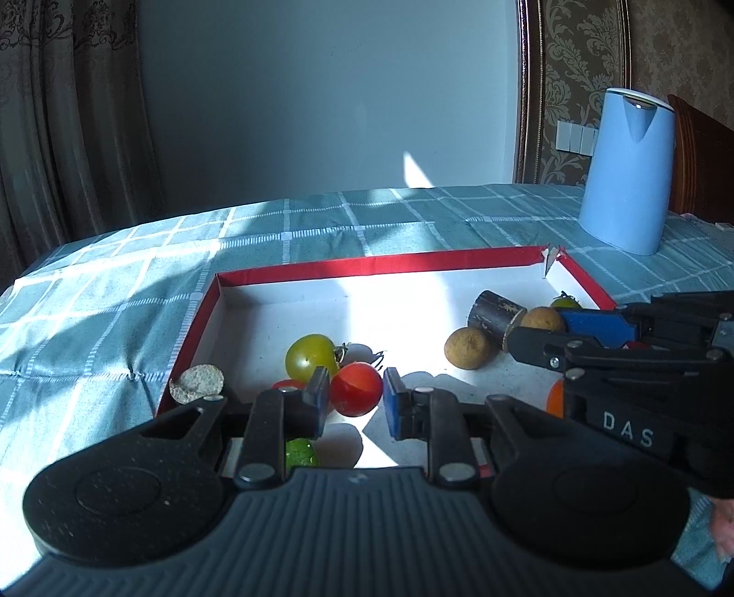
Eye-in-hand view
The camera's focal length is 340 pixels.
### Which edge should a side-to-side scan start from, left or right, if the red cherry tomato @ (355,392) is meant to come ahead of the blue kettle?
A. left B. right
A. left

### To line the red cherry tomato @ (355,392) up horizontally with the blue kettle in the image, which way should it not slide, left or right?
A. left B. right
A. left

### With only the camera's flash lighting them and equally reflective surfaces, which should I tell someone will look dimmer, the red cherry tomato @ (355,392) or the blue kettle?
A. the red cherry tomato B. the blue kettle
B. the blue kettle

